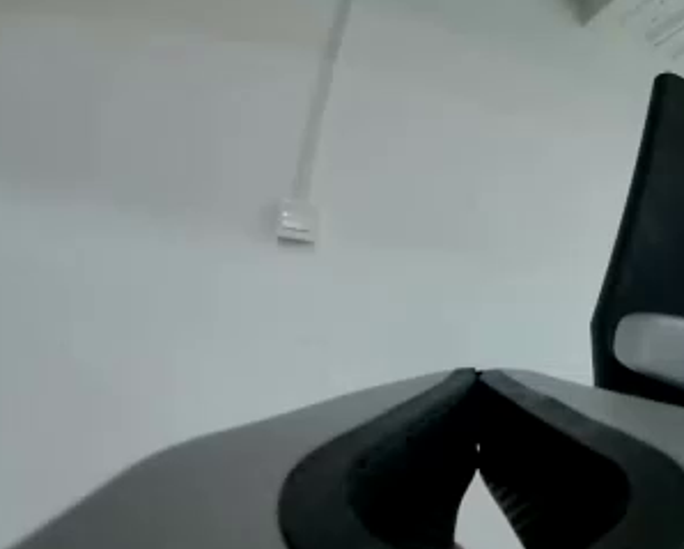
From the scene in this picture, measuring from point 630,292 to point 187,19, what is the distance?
47.65 inches

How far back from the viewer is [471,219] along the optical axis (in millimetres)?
911

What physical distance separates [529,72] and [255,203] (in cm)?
102.1

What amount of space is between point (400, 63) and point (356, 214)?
1.635 ft

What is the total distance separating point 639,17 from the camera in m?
1.014

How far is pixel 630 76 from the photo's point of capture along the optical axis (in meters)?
1.053

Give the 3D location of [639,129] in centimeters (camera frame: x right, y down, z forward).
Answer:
(124.4, -60.9, 102.5)

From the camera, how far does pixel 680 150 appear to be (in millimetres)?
107

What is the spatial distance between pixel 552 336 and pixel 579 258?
281 mm

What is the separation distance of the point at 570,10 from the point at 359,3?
3.404 ft

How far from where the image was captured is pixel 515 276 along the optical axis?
0.910 metres

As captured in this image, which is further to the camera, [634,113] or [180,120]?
[634,113]

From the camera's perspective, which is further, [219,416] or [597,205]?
[597,205]

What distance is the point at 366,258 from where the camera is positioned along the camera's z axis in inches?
34.62

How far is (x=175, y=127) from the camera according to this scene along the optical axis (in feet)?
2.829

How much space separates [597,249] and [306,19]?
121.3 cm

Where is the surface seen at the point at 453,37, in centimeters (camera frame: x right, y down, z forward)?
(32.2, -79.4, 95.7)

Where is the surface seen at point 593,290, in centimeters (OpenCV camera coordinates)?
(79.5, 8.4, 93.3)

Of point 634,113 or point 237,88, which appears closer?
point 237,88

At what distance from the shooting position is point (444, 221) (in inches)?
35.62

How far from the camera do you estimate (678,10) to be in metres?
0.851
